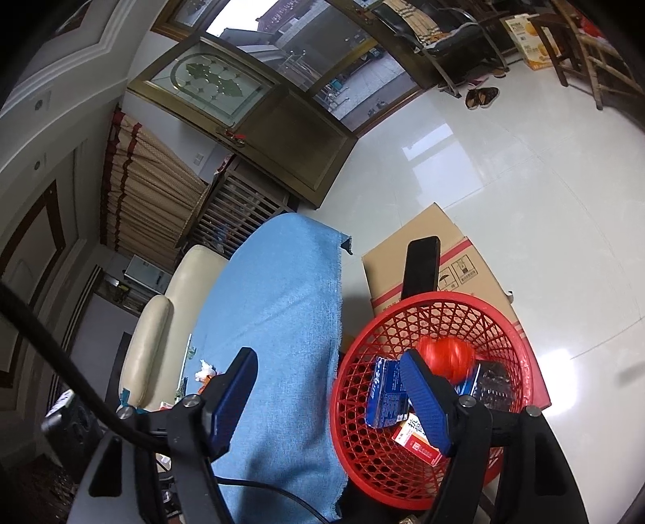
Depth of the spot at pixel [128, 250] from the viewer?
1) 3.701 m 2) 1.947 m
1
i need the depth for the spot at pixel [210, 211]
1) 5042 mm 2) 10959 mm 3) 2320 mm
3
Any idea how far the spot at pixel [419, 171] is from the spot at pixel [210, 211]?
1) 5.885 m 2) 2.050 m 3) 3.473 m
2
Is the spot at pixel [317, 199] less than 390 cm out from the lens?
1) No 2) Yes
2
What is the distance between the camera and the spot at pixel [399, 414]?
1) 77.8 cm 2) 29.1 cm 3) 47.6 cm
2
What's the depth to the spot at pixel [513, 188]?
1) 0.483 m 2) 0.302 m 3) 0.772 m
3
